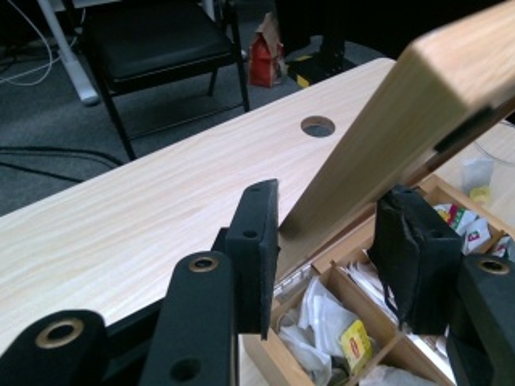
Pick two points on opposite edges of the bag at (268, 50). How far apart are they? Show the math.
Actual size: about 14.4 cm
Edge pixels: (250, 50), (282, 50)
Size in pixels = 282 - 250 = 32 px
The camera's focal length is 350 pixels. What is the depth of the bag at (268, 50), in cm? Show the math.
Distance from the camera = focal length * actual size / size in pixels = 350 * 14.4 / 32 = 157.5 cm
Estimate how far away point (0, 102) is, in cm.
149.4
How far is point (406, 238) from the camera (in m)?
0.080
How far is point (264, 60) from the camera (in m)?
1.555
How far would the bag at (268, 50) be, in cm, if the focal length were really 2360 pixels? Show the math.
Distance from the camera = focal length * actual size / size in pixels = 2360 * 14.4 / 32 = 1062.0 cm
